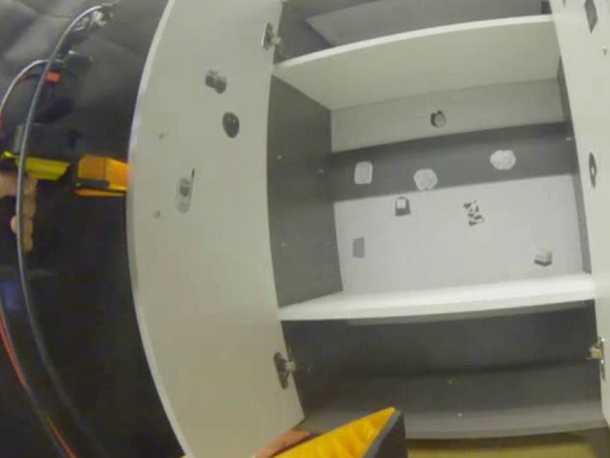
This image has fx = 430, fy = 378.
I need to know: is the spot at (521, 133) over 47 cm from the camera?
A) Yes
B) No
A
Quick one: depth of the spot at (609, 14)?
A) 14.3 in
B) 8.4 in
B
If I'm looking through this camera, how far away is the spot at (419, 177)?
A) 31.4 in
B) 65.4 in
A
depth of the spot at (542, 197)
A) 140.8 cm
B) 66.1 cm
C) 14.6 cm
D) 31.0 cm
B
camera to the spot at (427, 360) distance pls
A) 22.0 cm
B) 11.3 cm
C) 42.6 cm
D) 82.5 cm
D
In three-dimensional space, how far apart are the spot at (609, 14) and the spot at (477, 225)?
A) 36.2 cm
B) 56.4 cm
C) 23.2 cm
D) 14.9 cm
B
